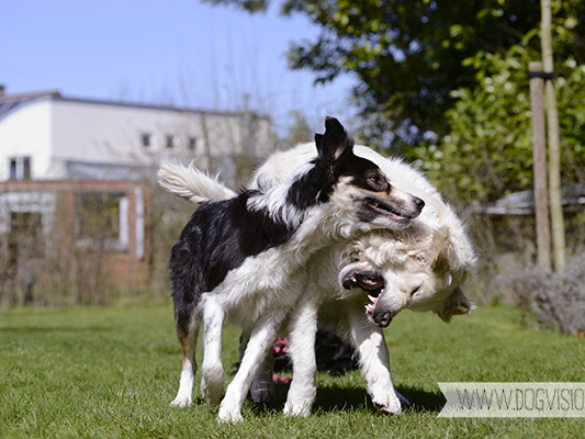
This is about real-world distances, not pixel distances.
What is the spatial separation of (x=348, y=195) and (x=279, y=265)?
0.61m

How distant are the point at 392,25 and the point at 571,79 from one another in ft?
16.0

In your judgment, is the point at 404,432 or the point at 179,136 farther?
the point at 179,136

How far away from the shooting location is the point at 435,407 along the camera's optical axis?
427 cm

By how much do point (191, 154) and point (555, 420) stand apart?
14800 millimetres

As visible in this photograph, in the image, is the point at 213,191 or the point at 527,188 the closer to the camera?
the point at 213,191

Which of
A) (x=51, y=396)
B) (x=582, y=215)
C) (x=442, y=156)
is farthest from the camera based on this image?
(x=442, y=156)

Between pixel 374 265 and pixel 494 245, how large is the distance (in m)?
8.54

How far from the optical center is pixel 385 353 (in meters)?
4.24

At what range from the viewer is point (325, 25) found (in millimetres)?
14355

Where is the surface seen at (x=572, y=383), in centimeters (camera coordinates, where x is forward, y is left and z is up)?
(463, -204, -120)

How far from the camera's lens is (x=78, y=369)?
6037 mm

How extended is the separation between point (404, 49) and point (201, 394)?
11413mm

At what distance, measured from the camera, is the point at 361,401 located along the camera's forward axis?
15.4 ft

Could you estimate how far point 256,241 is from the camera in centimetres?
403

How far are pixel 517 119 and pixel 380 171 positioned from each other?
8.19m

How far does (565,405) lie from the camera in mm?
3963

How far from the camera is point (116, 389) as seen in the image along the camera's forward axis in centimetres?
506

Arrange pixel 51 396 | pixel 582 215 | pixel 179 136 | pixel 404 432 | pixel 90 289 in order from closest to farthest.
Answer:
pixel 404 432
pixel 51 396
pixel 582 215
pixel 90 289
pixel 179 136

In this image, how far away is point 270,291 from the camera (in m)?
4.07

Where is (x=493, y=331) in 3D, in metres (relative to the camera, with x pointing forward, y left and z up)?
(8.46, -2.67, -1.50)

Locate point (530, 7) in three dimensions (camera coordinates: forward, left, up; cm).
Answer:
(1288, -483, 431)

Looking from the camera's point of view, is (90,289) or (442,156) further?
(90,289)
